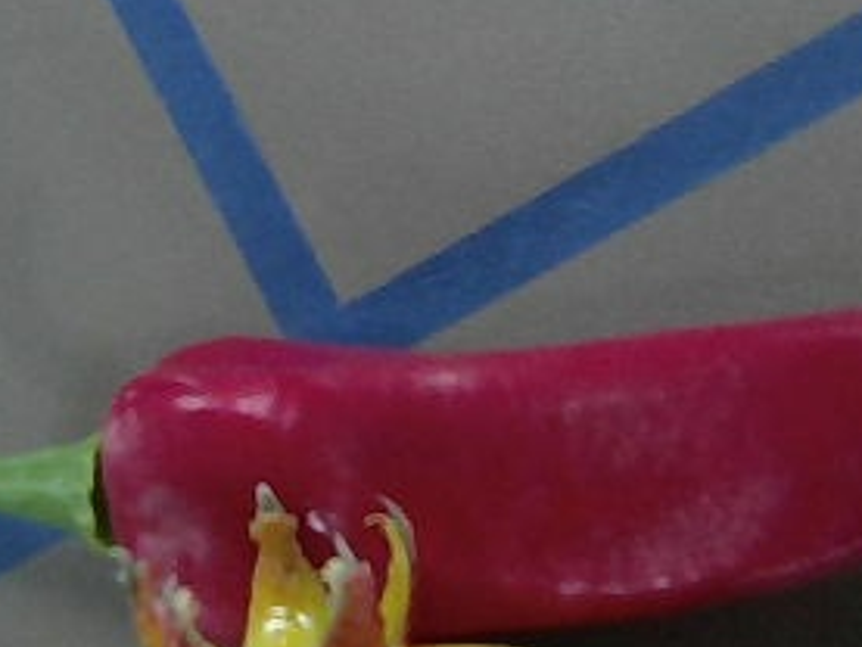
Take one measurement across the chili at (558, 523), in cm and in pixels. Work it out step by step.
Physical span ≈ 3.1 cm
Edges: (548, 349), (565, 622)
Apparent span = √((565 − 548)² + (622 − 349)²) = 274 px
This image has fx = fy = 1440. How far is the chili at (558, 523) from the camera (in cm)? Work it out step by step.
Depth = focal length × physical span ÷ apparent span = 1440 × 3.1 ÷ 274 = 16.3 cm
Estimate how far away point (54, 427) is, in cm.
21.9
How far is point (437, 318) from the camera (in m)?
0.203
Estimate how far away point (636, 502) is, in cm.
15.6
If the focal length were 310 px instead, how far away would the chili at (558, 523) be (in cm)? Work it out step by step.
Depth = focal length × physical span ÷ apparent span = 310 × 3.1 ÷ 274 = 3.5 cm
